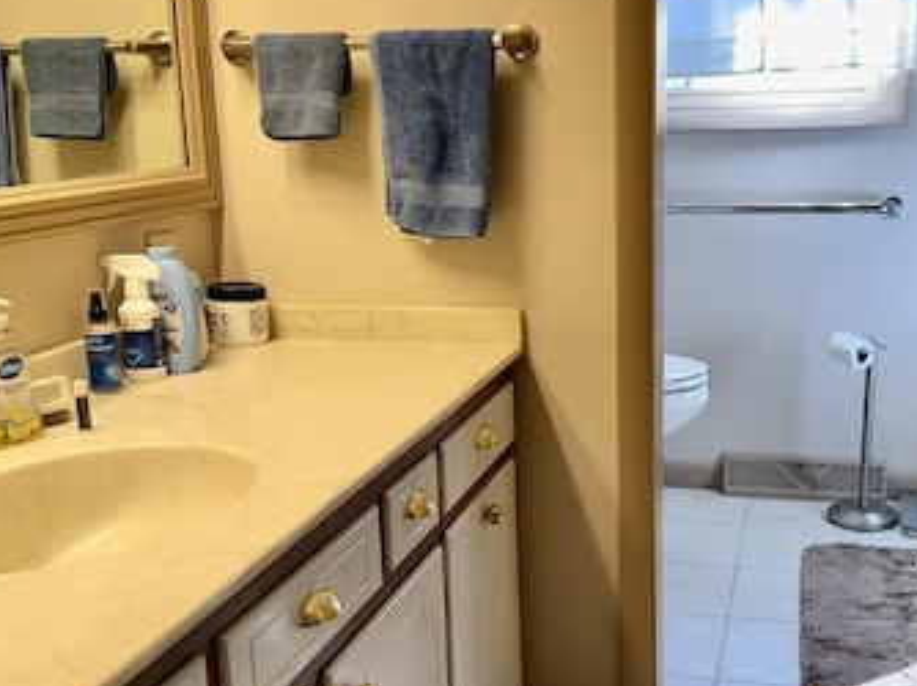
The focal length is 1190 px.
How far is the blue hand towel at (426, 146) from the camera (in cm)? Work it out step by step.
Edges: (435, 29), (435, 239)
Physical span ≈ 33.5 cm
Span in pixels = 239 - 29 = 210 px
Distance from the camera = focal length × physical span / span in pixels = 1190 × 33.5 / 210 = 189.8 cm
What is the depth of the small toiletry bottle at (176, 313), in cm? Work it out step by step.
Edges: (164, 235), (188, 373)
Physical span ≈ 21.1 cm
Span in pixels = √((188 - 164)² + (373 - 235)²) = 140 px
Distance from the camera = focal length × physical span / span in pixels = 1190 × 21.1 / 140 = 179.3 cm
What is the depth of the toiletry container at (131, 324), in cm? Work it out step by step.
Edges: (130, 254), (144, 380)
Physical span ≈ 18.8 cm
Span in pixels = √((144 - 130)² + (380 - 254)²) = 127 px
Distance from the camera = focal length × physical span / span in pixels = 1190 × 18.8 / 127 = 176.2 cm
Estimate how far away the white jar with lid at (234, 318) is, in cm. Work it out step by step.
Edges: (205, 314), (272, 314)
Physical span ≈ 11.1 cm
Span in pixels = 272 - 205 = 67 px
Distance from the camera = focal length × physical span / span in pixels = 1190 × 11.1 / 67 = 197.1 cm
